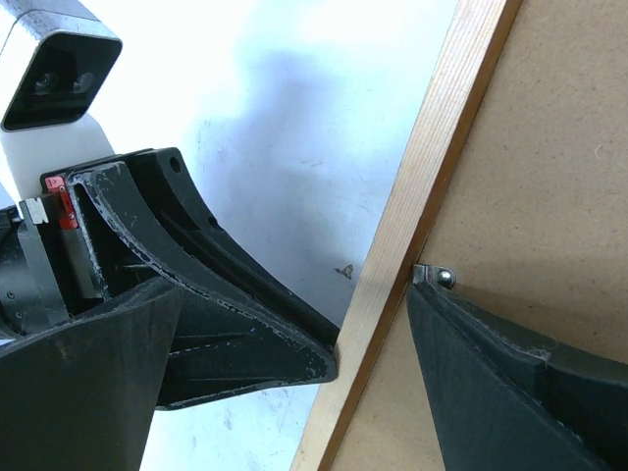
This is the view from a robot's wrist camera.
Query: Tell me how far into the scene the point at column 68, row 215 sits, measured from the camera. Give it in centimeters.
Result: 15.3 centimeters
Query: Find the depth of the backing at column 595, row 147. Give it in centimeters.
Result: 11.3 centimeters
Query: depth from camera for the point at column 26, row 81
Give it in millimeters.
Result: 138 millimeters
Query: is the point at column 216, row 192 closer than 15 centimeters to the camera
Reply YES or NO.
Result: NO
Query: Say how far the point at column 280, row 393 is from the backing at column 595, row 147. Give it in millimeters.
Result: 193 millimeters
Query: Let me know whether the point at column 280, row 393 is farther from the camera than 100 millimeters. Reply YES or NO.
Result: YES
